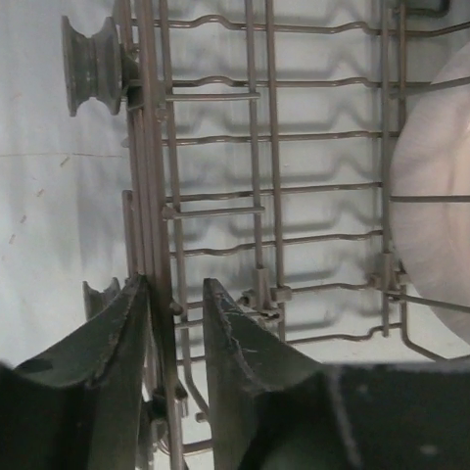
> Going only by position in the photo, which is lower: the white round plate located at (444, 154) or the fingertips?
the fingertips
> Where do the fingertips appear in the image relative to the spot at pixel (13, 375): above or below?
above
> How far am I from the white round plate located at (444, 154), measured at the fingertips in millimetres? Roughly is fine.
169 mm
